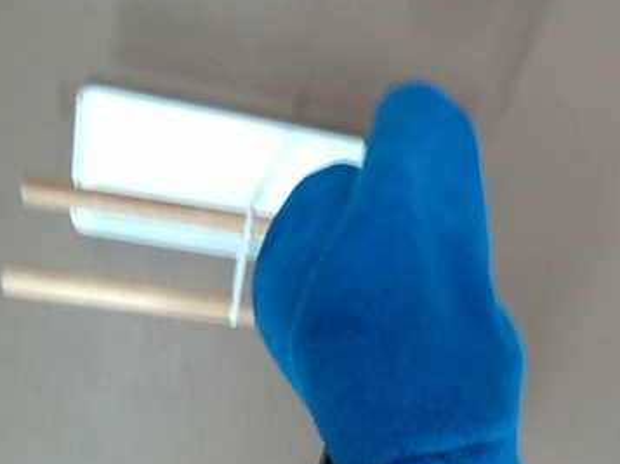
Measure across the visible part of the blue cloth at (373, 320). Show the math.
True span ≈ 5.6 cm
Opposite edges: (268, 344), (493, 294)
Span in the image = √((493 - 268)² + (344 - 294)²) = 230 px
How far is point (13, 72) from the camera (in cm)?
43.7
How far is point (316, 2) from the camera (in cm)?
44.2
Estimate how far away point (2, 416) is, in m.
0.557
